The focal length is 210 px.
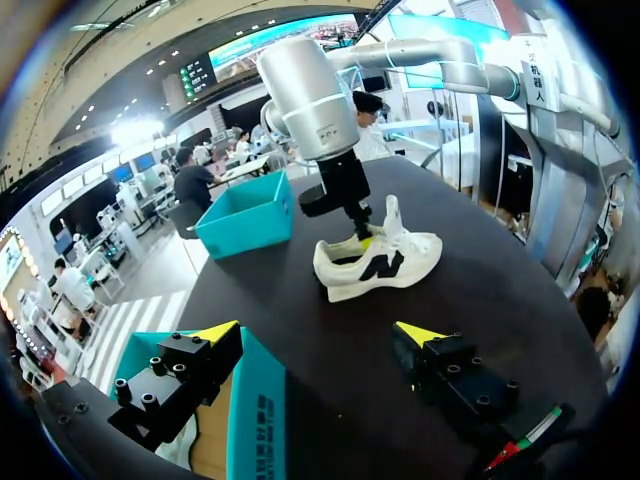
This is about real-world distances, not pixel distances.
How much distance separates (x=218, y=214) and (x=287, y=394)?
2.374ft

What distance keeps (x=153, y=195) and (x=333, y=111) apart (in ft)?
20.05

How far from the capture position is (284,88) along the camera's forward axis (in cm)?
21.5

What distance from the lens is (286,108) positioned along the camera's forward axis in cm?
24.0

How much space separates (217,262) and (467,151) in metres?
2.32

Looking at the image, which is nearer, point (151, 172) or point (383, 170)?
point (383, 170)

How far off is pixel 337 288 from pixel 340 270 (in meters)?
0.05

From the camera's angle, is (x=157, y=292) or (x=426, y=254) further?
(x=157, y=292)

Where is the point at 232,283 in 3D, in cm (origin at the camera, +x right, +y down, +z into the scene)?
(-24.4, 11.0, 56.2)

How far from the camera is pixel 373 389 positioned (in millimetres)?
264

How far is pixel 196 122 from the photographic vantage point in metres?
5.55

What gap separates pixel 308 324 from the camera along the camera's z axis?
0.40m

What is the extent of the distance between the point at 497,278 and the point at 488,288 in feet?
0.14

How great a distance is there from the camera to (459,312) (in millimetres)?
320

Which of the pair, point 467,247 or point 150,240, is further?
point 150,240

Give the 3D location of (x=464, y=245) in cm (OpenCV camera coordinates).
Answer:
(37.4, 0.2, 44.7)

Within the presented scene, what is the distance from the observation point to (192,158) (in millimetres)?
1771

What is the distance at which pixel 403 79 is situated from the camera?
139.27 inches

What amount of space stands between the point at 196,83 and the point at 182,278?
6662 millimetres

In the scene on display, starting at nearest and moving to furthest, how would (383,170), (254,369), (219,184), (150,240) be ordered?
(254,369) < (383,170) < (219,184) < (150,240)

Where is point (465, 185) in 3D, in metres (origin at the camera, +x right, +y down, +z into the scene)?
(1.607, -0.647, 1.835)

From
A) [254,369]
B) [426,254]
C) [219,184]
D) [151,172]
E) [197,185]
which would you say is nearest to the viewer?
[254,369]

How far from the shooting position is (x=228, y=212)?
0.89m
